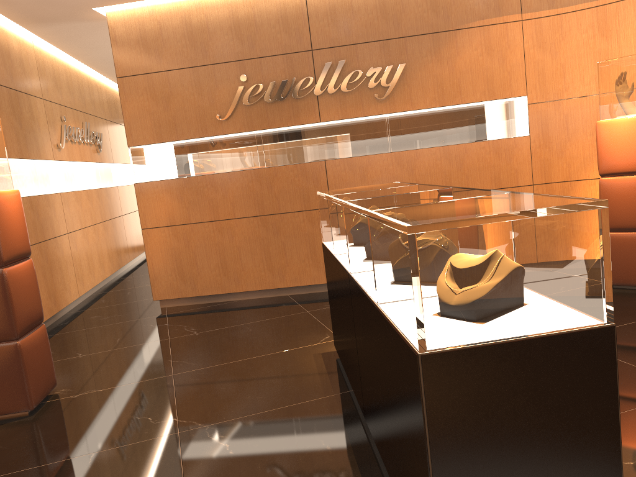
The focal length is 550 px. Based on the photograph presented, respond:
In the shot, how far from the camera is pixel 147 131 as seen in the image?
603 cm

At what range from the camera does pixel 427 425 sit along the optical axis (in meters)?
1.62

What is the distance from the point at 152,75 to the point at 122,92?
15.0 inches

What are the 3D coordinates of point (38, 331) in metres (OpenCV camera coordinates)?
(-1.98, 0.66, 3.90)

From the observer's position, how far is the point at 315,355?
416cm

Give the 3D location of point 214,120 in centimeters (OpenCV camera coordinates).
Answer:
(-112, -127, 595)

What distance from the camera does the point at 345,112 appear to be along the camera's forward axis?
583 cm

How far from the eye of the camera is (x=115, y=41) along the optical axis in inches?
233

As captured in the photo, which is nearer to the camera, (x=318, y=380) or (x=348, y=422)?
(x=348, y=422)

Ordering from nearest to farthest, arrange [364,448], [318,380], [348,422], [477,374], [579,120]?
[477,374], [364,448], [348,422], [318,380], [579,120]

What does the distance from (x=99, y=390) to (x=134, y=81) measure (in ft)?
11.3

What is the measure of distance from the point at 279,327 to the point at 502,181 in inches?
110

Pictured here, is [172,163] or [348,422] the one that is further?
[172,163]

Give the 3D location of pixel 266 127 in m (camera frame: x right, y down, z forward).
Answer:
(-0.56, -1.20, 5.92)

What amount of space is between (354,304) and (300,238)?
3.36 metres

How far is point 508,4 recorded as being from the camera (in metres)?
5.54

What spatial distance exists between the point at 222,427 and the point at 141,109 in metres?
4.02

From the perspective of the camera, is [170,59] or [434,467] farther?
[170,59]

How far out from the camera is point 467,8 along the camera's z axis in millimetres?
5579

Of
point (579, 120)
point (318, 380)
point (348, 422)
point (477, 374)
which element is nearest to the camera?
point (477, 374)

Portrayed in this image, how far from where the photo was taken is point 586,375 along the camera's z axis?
5.41 feet

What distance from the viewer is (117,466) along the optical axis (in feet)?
9.41

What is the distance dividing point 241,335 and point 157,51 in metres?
3.20
